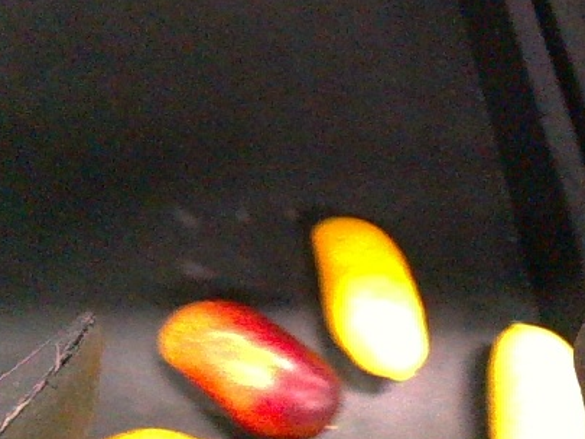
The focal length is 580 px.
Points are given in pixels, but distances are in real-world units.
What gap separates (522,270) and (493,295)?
0.042 meters

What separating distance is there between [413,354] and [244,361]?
11.1cm

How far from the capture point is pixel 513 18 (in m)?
0.530

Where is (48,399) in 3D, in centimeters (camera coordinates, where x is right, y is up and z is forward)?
(-3.4, -2.5, 8.0)

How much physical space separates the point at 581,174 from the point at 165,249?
335mm

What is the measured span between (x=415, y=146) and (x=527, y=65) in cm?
12.1

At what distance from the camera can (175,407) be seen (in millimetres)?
374

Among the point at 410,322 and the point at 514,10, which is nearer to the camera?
the point at 410,322

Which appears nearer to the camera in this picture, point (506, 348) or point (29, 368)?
point (29, 368)

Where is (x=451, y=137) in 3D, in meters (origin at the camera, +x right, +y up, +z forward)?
(0.149, 0.077, 0.541)

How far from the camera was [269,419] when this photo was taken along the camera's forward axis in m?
0.332

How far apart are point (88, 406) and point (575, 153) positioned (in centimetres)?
46.8

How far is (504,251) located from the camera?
49.7 centimetres

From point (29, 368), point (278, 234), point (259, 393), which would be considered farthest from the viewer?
point (278, 234)

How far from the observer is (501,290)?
1.568 ft

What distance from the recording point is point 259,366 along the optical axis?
13.13 inches

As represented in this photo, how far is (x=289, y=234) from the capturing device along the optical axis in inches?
18.04

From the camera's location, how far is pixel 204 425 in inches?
14.58

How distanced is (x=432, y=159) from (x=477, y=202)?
0.056m

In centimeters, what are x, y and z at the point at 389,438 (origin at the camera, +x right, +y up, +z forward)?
(6.6, -15.0, 39.6)

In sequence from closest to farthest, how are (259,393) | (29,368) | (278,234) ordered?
(29,368) → (259,393) → (278,234)

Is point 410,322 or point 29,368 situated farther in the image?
point 410,322

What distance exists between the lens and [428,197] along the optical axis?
0.506m
